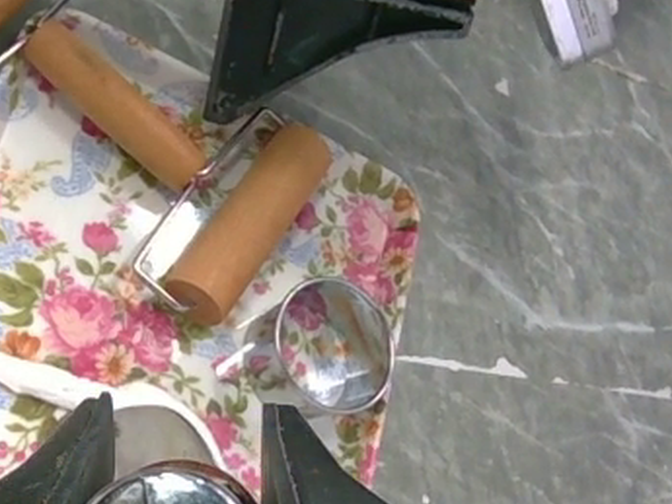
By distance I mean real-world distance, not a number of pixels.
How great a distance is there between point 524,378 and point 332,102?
7.13 inches

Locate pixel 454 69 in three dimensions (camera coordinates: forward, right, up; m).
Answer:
(0.521, 0.068, 0.107)

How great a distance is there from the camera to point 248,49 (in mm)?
374

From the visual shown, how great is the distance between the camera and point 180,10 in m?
0.430

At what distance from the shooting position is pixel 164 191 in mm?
384

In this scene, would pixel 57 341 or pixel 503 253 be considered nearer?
pixel 57 341

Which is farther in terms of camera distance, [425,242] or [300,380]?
[425,242]

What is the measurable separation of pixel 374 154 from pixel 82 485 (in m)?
0.373

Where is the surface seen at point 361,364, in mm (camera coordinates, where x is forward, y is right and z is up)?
(409, 11, -55)

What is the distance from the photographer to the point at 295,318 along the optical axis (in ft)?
1.305

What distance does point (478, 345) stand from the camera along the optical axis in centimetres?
45.8

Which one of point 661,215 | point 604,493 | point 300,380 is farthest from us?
point 661,215

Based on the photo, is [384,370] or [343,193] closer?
[384,370]

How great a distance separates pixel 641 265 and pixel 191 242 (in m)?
0.312

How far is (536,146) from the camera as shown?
0.535 m

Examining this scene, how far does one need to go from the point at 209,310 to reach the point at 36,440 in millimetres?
89

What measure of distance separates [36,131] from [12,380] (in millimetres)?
113

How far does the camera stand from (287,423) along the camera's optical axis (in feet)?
0.436

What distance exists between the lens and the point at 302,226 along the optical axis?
420 mm

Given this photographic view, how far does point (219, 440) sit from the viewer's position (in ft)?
1.170

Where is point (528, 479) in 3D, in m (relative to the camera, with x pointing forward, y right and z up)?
(0.446, 0.099, -0.119)

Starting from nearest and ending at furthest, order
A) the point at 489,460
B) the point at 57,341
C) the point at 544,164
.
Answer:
the point at 57,341 < the point at 489,460 < the point at 544,164

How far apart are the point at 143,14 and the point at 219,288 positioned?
0.512 feet
